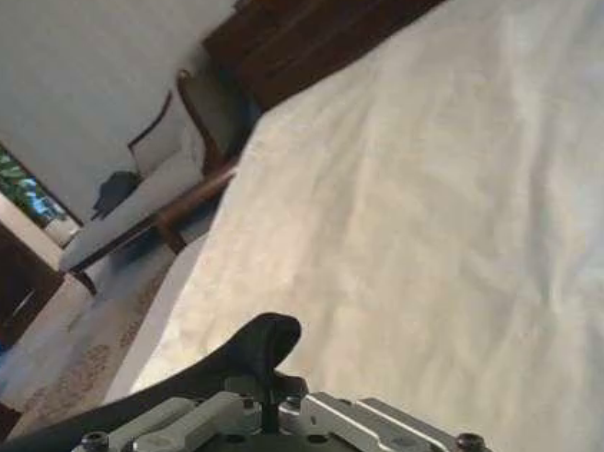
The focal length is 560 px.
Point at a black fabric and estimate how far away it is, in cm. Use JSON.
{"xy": [119, 185], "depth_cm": 419.0}
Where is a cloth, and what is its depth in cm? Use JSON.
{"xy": [468, 210], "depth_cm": 69.9}
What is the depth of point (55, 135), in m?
4.335
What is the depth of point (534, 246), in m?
0.591
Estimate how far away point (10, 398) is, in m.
3.803
